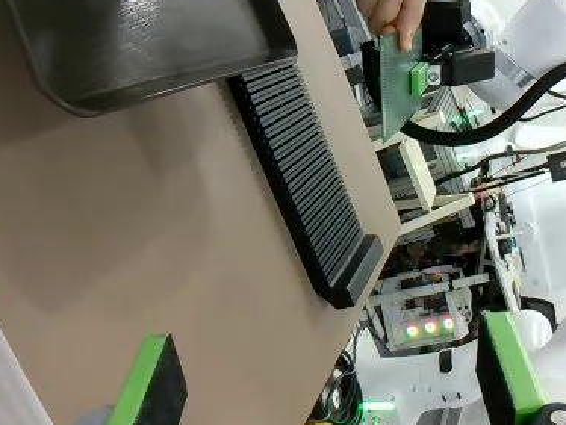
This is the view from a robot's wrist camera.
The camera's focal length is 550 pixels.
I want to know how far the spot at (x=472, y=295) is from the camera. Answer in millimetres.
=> 2953 millimetres
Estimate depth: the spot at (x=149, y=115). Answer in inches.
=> 21.4 inches
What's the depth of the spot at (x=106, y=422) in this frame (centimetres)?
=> 11.8 centimetres
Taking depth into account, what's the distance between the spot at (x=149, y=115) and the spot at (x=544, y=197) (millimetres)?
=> 2485 millimetres
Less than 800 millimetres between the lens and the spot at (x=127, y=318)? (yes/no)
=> Yes
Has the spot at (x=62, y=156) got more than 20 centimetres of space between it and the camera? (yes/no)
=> Yes
